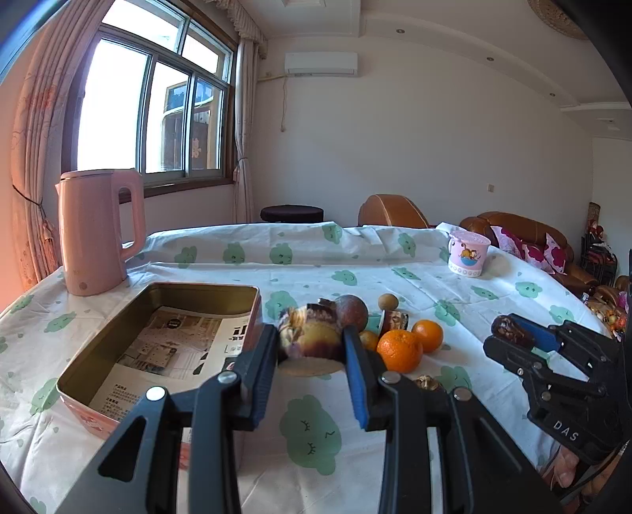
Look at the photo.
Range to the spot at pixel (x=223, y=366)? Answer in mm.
About 206 millimetres.
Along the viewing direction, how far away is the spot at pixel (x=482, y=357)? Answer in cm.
About 21.6 centimetres.
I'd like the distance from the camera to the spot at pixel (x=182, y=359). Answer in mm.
About 209 millimetres.
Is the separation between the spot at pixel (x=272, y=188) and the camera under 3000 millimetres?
Yes.
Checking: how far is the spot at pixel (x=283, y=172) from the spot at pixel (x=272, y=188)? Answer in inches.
About 8.5 inches.
